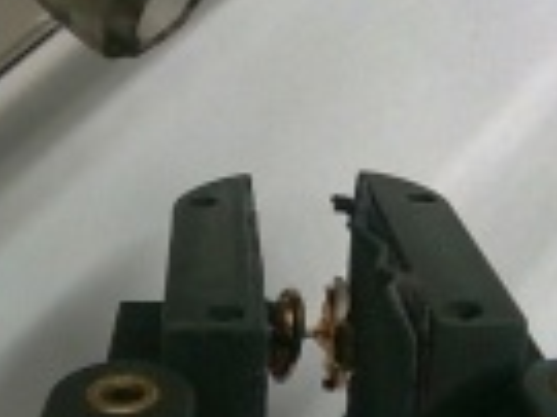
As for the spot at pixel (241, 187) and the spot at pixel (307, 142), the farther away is the spot at pixel (307, 142).
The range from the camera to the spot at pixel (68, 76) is 14 centimeters.
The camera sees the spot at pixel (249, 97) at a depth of 15 centimeters.
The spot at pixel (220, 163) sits 14 centimeters from the camera.
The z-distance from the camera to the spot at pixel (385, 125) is 15 centimeters.
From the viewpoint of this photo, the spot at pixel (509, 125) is 15 centimeters away.
